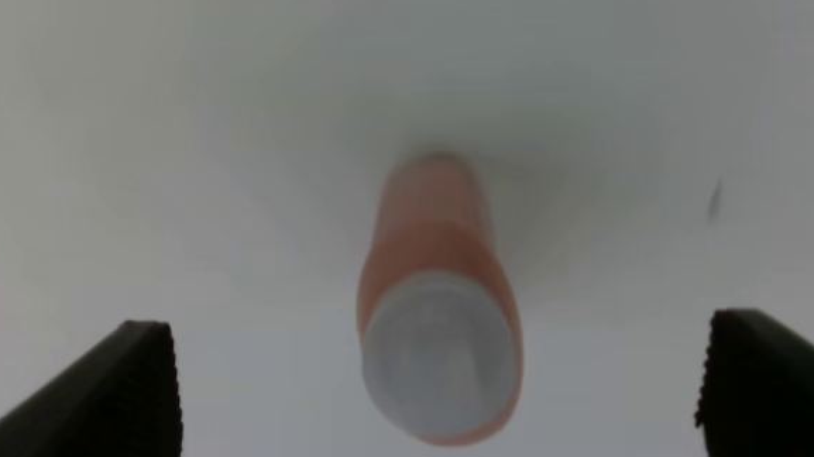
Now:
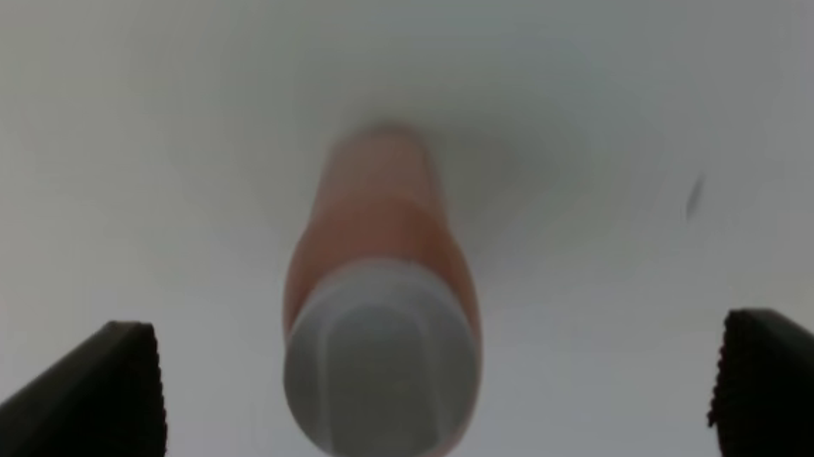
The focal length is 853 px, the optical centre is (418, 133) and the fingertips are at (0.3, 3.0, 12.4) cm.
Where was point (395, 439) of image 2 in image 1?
[453, 416]
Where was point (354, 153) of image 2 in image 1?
[408, 176]
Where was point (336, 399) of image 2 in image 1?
[404, 386]
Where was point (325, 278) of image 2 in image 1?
[389, 290]
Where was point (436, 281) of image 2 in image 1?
[479, 289]
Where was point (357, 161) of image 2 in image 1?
[411, 184]
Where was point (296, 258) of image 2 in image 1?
[365, 274]
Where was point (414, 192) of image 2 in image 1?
[459, 213]
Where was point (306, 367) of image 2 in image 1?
[380, 361]
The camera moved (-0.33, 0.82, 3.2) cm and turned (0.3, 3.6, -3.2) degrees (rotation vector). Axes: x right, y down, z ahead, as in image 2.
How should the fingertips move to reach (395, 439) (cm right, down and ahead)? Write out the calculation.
Match in image 1: (453, 416)
Lens distortion: small
Corrected for the turn = (453, 416) rotated by (-0.3, -3.6, 3.2) degrees = (383, 421)
Disparity in y = 421 − 439 = -18 px
Pixels from centre = 421 − 133 = 288 px
Depth = (focal length × move down − pixels from centre × move ahead) / disparity = (853 × 0.82 − 288 × 3.2) / (-18) = (699.46 − 921.6) / (-18) = -222.14 / (-18) = 12.3 cm
Right of the camera = (x − centre x) × depth / focal length = (395 − 418) × 12.3 / 853 = -0.3 cm
Down from the camera = (y − centre y) × depth / focal length = (439 − 133) × 12.3 / 853 = 4.4 cm
Offset = (right, down, depth) − fingertips = (-0.3, 4.4, 12.3) − (0.3, 3.0, 12.4) = (-0.6, 1.4, -0.1) cm
If I closed now, would that point be between the fingertips? maybe
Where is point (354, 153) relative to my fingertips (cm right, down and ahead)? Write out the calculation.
Match in image 1: (408, 176)
Lens distortion: small
Corrected for the turn = (408, 176) rotated by (-0.3, -3.6, 3.2) degrees = (352, 178)
Disparity in y = 178 − 153 = 25 px
Pixels from centre = 178 − 133 = 45 px
Depth = (focal length × move down − pixels from centre × move ahead) / disparity = (853 × 0.82 − 45 × 3.2) / 25 = (699.46 − 144) / 25 = 555.46 / 25 = 22.2 cm
Right of the camera = (x − centre x) × depth / focal length = (354 − 418) × 22.2 / 853 = -1.7 cm
Down from the camera = (y − centre y) × depth / focal length = (153 − 133) × 22.2 / 853 = 0.5 cm
Offset = (right, down, depth) − fingertips = (-1.7, 0.5, 22.2) − (0.3, 3.0, 12.4) = (-2.0, -2.5, 9.8) cm
If I closed now, would that point be between the fingertips? no
